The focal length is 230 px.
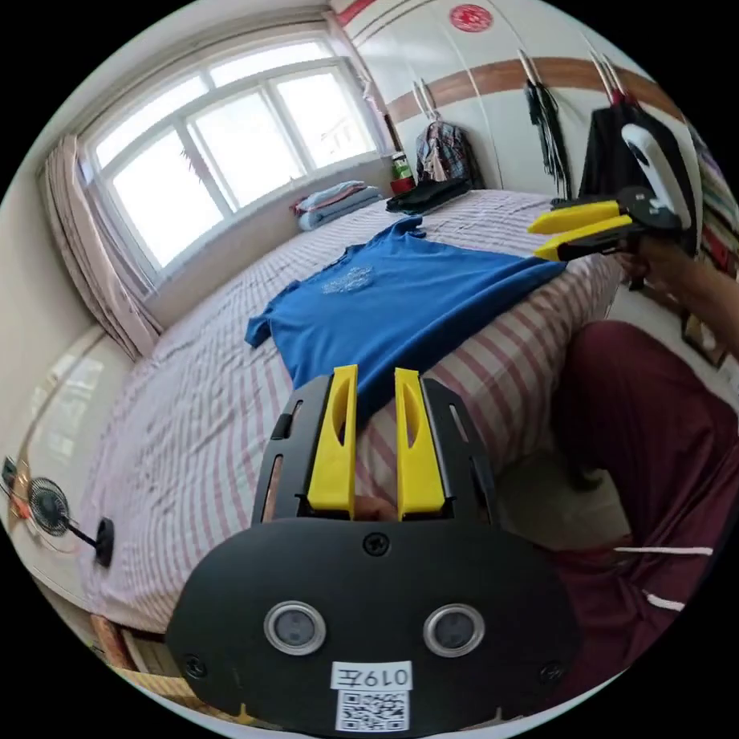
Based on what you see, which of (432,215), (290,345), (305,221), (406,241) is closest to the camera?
(290,345)

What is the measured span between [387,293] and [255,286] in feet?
3.847

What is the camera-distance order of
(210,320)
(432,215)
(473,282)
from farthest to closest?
1. (210,320)
2. (432,215)
3. (473,282)

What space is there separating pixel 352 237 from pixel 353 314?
0.884 meters

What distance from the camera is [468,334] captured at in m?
0.385

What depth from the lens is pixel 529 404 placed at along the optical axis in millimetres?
352

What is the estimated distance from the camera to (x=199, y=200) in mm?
1870

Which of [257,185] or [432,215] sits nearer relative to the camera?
[432,215]

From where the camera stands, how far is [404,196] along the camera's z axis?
47.14 inches

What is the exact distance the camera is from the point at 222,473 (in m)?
0.411

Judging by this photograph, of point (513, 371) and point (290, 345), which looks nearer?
point (513, 371)

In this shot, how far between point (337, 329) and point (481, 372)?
37.0cm

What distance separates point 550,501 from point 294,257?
2.038 metres

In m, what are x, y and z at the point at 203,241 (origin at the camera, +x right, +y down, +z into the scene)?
(-1.965, -1.514, 1.989)

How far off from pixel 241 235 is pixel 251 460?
9.142ft

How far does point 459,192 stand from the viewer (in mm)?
1090

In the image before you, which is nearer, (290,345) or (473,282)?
(473,282)

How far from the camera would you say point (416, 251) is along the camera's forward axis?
0.728 m

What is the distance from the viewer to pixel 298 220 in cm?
232.2

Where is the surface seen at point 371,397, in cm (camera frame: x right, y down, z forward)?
(0.4, 4.5, 36.6)

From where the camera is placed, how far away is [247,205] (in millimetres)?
2199

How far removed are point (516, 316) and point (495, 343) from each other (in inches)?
3.27

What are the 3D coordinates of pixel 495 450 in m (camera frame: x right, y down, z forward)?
(0.222, 0.142, 0.347)
